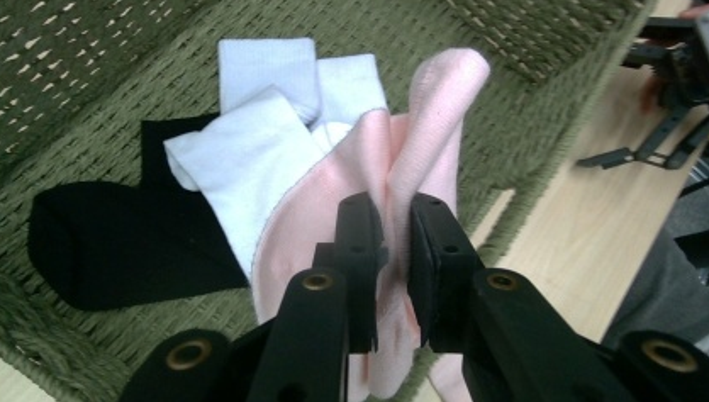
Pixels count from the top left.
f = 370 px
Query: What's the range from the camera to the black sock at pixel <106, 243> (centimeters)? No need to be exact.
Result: 22 centimeters
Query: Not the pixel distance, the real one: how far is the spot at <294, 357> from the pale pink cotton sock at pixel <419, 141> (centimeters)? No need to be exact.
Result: 7 centimeters
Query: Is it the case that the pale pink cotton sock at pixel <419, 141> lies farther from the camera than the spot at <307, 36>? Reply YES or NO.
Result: NO
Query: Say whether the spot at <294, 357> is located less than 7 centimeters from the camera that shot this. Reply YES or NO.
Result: YES
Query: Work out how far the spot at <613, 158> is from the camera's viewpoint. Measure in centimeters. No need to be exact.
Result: 31 centimeters
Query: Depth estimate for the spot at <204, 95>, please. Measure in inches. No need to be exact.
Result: 10 inches
